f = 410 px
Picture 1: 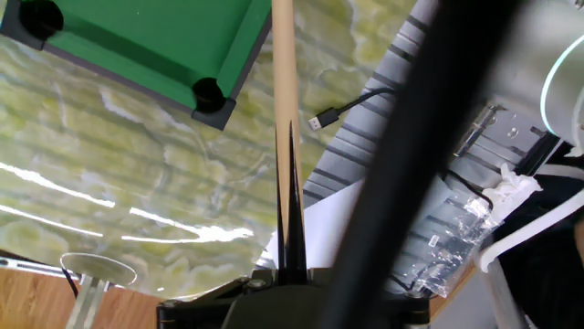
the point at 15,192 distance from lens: 56.4 cm
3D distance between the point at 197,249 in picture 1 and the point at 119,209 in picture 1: 13.5 cm
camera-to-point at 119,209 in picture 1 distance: 60.4 cm
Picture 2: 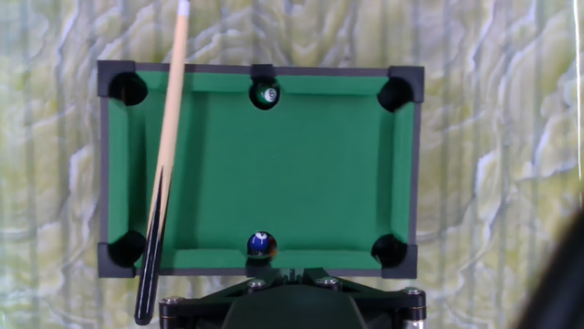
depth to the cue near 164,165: 43.0 cm
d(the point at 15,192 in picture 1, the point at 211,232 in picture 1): 27.3 cm
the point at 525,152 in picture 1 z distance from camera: 64.8 cm
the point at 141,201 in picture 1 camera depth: 60.2 cm
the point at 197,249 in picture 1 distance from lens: 66.4 cm
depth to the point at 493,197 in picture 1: 67.6 cm
